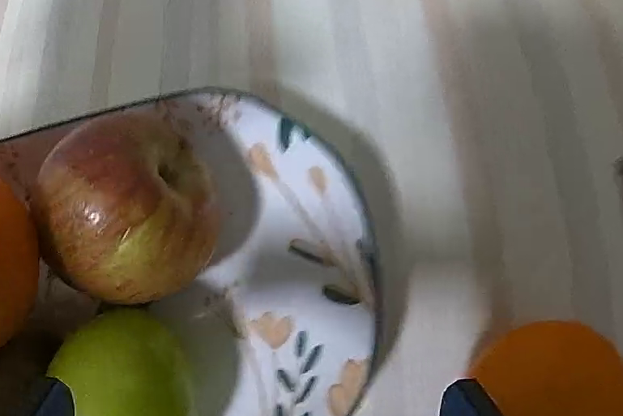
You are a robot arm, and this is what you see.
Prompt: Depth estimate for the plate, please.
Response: ~18.1 cm

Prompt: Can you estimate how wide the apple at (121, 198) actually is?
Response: ~5.9 cm

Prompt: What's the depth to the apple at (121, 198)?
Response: ~14.3 cm

